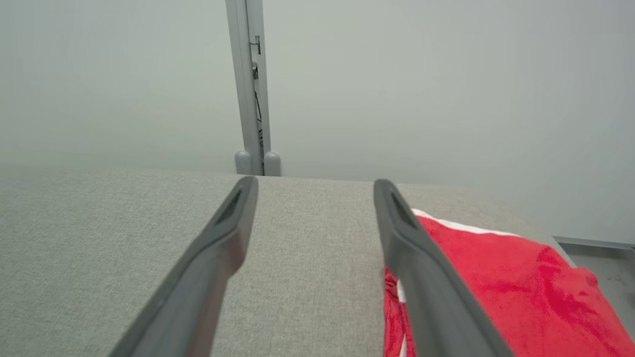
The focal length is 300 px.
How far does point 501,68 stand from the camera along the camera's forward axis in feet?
1.780

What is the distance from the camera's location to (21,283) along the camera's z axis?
0.828 feet

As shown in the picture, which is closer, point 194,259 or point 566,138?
point 194,259

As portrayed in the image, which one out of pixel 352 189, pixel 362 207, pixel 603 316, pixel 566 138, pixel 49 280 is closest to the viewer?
pixel 603 316

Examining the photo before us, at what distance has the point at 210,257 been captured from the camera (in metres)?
0.073

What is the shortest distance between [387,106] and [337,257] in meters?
0.407

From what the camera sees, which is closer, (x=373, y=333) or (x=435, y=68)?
(x=373, y=333)

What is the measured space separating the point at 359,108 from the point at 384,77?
78 millimetres

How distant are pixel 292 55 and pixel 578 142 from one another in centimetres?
63.2

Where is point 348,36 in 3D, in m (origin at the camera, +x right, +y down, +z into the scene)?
(0.057, -0.264, 0.537)

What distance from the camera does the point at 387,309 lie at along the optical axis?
24.5 cm

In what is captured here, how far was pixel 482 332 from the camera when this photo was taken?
0.059 meters

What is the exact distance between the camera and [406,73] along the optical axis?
0.566 m

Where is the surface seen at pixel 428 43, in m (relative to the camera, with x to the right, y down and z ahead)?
(0.204, -0.248, 0.532)

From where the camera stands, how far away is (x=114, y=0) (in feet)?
1.748

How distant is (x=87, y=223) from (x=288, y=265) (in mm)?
231

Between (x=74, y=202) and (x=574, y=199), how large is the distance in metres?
0.978

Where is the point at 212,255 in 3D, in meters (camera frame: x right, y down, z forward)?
(-0.026, 0.019, 0.074)

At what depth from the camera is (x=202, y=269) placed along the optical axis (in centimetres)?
7.0

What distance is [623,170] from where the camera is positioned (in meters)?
0.637

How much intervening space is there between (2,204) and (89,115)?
16.27 inches

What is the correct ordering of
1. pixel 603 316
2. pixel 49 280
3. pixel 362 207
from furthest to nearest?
pixel 362 207, pixel 49 280, pixel 603 316

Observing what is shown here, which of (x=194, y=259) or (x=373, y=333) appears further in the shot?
(x=373, y=333)
